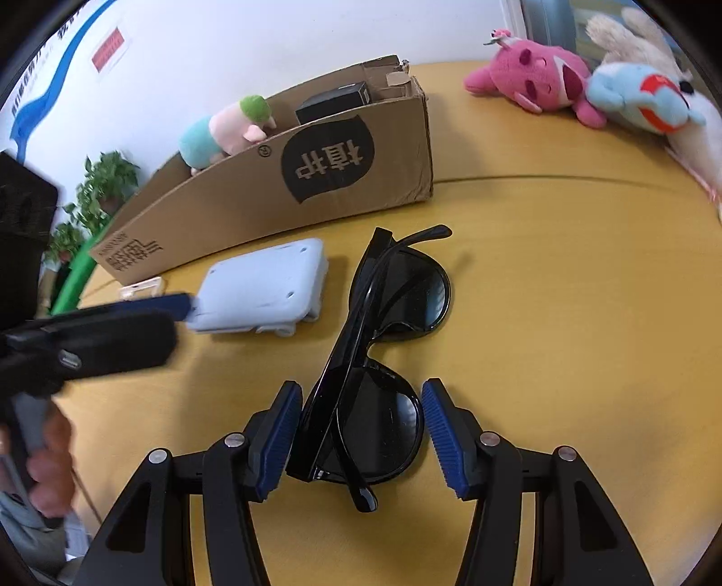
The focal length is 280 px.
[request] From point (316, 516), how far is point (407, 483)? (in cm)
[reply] Looks like 5 cm.
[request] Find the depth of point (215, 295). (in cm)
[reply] I'd say 18 cm.
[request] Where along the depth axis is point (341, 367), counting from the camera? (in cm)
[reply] Estimated at 11 cm.
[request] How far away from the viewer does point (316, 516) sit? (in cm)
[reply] 11 cm, roughly.
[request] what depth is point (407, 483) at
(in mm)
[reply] Estimated at 107 mm.
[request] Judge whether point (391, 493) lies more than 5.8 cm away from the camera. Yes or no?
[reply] Yes
